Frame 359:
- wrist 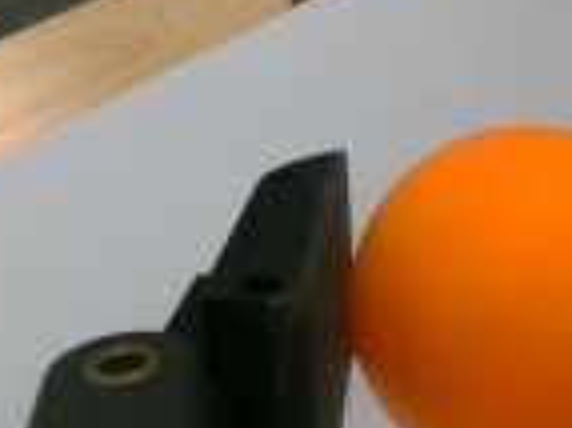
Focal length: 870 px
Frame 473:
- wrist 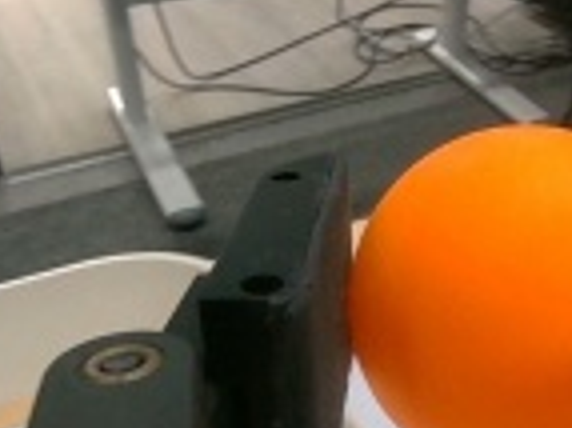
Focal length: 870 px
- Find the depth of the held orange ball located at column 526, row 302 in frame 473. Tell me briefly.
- About 97 mm from the camera.
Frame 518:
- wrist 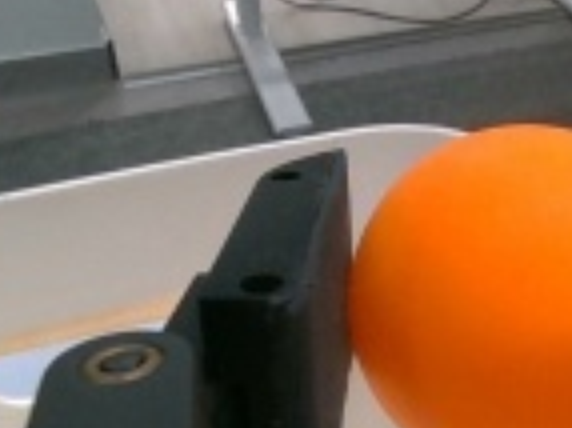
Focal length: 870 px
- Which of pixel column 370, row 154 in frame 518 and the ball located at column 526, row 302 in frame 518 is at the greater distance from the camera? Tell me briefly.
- Pixel column 370, row 154 in frame 518, I'd say.
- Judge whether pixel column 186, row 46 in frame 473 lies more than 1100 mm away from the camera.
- Yes.
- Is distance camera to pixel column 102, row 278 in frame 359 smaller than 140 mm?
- No.
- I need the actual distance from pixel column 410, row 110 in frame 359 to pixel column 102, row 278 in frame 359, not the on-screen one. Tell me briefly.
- Looks like 143 mm.
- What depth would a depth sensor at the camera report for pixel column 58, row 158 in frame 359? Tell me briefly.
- About 371 mm from the camera.
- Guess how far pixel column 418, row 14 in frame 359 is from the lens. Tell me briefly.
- Around 423 mm.
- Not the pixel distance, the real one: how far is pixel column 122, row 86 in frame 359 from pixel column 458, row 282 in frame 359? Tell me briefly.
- Roughly 360 mm in a straight line.
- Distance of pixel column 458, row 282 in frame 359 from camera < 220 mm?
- Yes.
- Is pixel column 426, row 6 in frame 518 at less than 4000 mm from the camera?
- Yes.
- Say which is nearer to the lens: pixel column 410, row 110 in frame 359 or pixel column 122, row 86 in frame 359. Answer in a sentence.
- It's pixel column 410, row 110 in frame 359.
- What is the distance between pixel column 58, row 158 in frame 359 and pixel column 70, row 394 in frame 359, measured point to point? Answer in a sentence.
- It comes to 304 mm.
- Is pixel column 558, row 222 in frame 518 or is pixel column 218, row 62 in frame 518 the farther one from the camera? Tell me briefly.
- Probably pixel column 218, row 62 in frame 518.
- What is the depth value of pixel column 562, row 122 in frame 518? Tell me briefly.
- About 1709 mm from the camera.
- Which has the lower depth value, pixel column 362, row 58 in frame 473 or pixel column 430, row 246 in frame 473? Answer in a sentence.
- Pixel column 430, row 246 in frame 473 is nearer.
